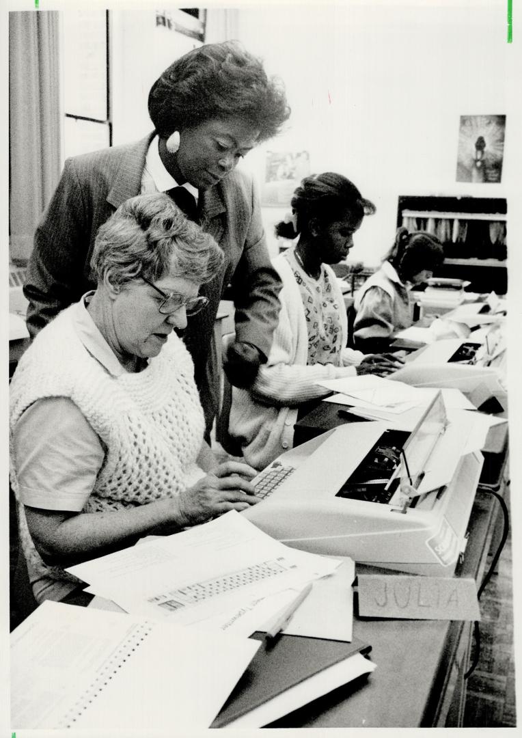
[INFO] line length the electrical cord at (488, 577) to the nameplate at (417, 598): 20 cm.
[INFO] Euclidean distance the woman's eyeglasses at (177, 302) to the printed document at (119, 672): 50 cm.
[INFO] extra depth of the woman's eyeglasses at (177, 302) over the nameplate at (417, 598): 19 cm.
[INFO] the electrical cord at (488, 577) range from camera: 135 cm.
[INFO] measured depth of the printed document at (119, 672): 108 cm.
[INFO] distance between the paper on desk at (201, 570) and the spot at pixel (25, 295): 45 cm.
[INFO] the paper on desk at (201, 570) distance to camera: 123 cm.
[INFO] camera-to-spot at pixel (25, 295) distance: 140 cm.
